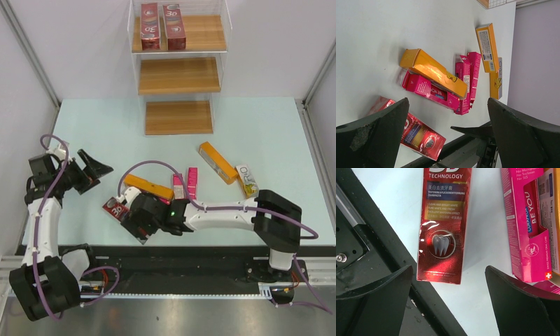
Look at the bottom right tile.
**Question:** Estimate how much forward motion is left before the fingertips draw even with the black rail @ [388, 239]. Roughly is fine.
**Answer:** 7 cm

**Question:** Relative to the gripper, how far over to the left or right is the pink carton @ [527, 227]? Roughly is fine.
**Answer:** right by 9 cm

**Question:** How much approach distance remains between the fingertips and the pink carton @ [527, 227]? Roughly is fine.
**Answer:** 4 cm

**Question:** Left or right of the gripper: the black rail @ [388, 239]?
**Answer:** left

